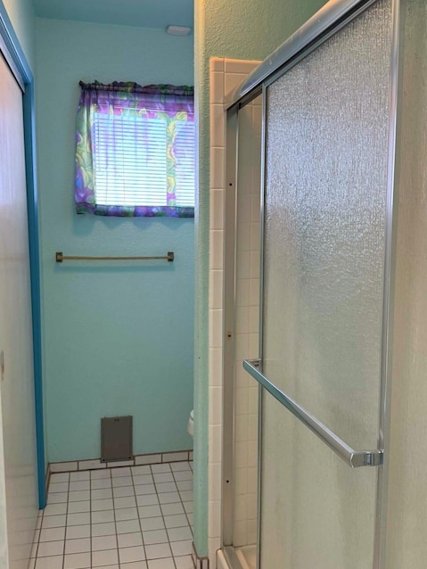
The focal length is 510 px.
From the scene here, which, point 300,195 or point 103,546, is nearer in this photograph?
point 300,195

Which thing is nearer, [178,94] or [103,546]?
[103,546]

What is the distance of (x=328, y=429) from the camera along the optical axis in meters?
1.12

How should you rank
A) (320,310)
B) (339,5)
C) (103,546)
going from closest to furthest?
(339,5) → (320,310) → (103,546)

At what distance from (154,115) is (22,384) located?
1.59 meters

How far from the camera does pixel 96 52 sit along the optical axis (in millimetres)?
2704

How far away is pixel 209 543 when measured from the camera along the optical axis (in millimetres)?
2063

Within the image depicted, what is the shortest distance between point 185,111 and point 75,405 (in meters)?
1.75

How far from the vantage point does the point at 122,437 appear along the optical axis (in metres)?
2.95

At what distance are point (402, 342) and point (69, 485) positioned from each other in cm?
235

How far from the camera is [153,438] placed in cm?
301

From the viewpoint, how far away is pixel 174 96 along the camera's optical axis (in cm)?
281

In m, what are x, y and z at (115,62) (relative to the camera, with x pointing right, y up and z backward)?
(-0.53, 1.19, -2.74)

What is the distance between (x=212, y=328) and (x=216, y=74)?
0.96 m

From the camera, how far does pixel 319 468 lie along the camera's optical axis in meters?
1.26

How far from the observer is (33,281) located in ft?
8.02

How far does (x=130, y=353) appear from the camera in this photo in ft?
9.60

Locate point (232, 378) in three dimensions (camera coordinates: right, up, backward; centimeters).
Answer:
(7, -36, -199)

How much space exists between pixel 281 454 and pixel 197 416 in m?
0.62

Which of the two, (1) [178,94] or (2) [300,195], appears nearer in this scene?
(2) [300,195]

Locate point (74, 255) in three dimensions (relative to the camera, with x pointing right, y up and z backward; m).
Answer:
(-0.76, 0.16, -2.79)

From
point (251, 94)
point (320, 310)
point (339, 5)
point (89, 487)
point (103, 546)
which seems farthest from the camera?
point (89, 487)

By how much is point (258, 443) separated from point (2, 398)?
2.71 feet
